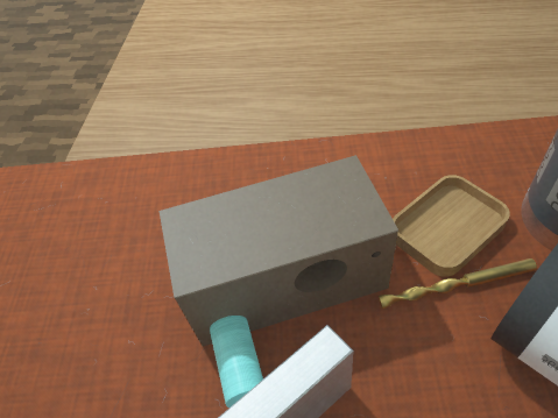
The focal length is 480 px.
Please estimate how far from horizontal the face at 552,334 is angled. 60°
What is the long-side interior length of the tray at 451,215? 6.3 centimeters
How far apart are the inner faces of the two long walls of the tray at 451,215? 4.7 centimeters
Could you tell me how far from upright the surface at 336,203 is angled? 90°
